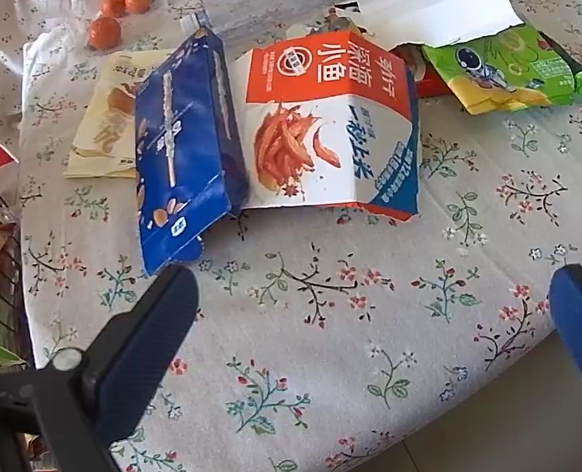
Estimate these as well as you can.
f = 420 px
- Next, the distance between the spot at pixel 499,466 and the spot at pixel 355,410. Give it in mm.
= 365
- How far back from the lens is the spot at pixel 398,156 in mm?
= 256
- Is it more than 130 mm from the camera to the spot at pixel 119,454?
= Yes
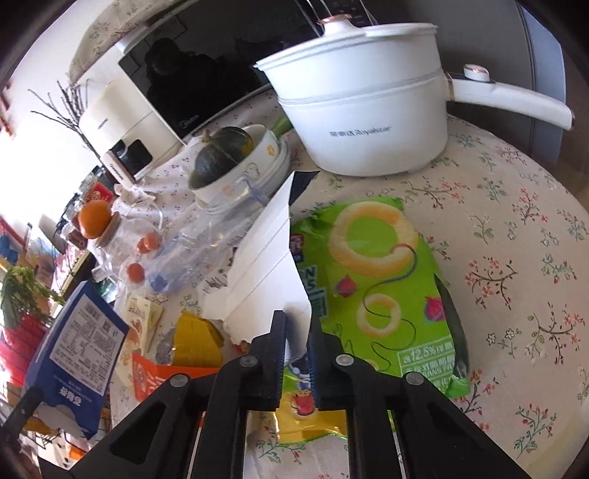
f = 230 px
- Next, the distance between the spot at pixel 474,372 and the spot at pixel 382,209. Give it in mm.
= 159
- How far back from the lens is the spot at pixel 474,372 in mm?
= 112
- Is it more than 100 mm from the camera to the spot at pixel 411,222?
= Yes
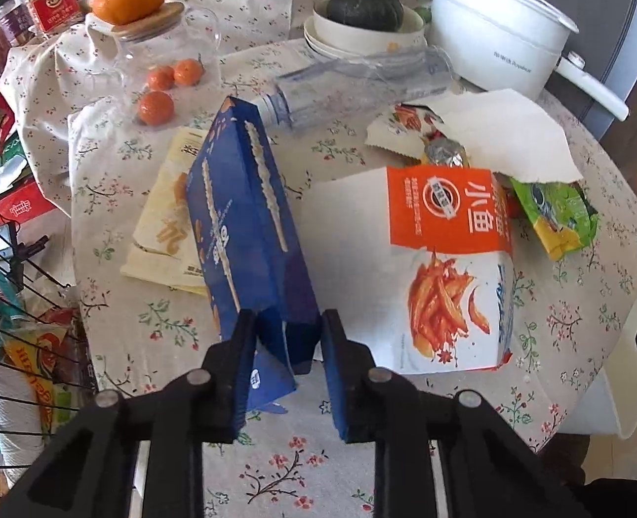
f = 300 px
- Next, the distance between the spot at pixel 258,444 and the spot at pixel 69,190. Give it in mm.
= 646
- How far back from the lens is the spot at pixel 354,350 in mm?
= 93
- Is it more than 100 mm from the camera to the spot at pixel 451,460?
= No
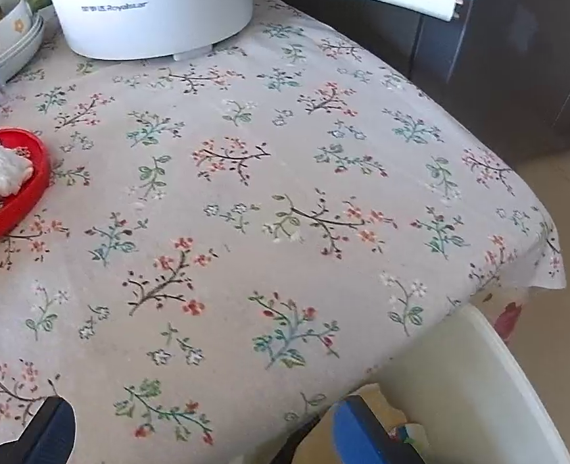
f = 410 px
- Next, the distance between the spot at pixel 186,210 and the spot at pixel 456,139. Give it in mm.
= 241
- How far back from the lens is the spot at pixel 104,183 in mm?
= 273
- Is it more than 450 mm from the camera to the spot at pixel 431,262?
= No
